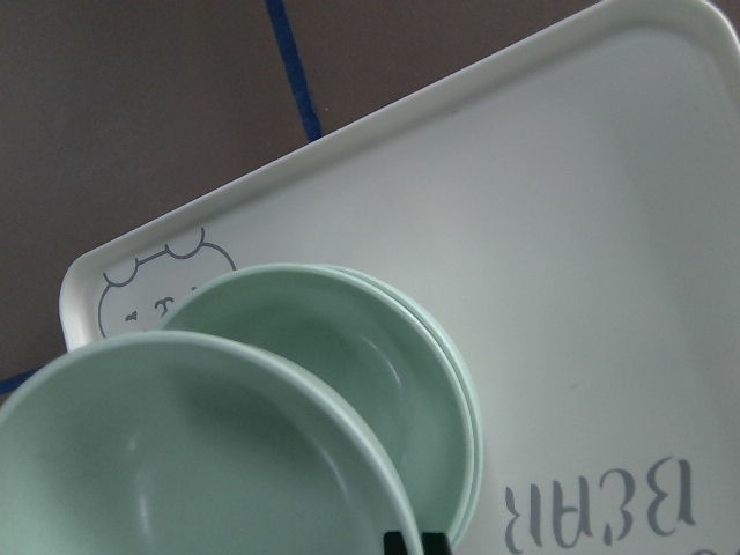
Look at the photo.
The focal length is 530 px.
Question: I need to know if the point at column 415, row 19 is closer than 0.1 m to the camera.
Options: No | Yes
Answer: No

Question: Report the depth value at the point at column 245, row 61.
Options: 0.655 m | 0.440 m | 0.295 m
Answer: 0.295 m

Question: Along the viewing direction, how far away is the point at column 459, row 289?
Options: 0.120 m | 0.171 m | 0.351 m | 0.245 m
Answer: 0.245 m

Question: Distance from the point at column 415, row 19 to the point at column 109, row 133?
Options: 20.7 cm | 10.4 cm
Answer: 20.7 cm

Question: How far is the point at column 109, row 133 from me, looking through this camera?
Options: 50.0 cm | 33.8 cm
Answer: 33.8 cm

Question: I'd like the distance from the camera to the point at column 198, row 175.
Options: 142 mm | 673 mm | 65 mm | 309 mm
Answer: 309 mm

